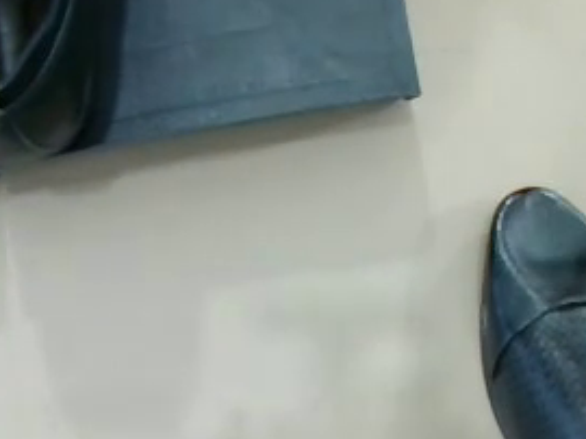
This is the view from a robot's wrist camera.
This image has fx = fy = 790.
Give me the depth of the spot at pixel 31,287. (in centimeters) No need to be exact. ~40 centimeters
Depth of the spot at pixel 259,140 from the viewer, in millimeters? ~410 millimeters
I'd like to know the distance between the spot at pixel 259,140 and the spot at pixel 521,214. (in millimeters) ~139 millimeters
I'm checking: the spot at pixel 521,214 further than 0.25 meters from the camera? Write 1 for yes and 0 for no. 1
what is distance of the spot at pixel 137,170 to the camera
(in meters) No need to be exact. ~0.41 meters
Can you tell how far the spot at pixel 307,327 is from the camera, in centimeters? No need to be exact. ~39 centimeters
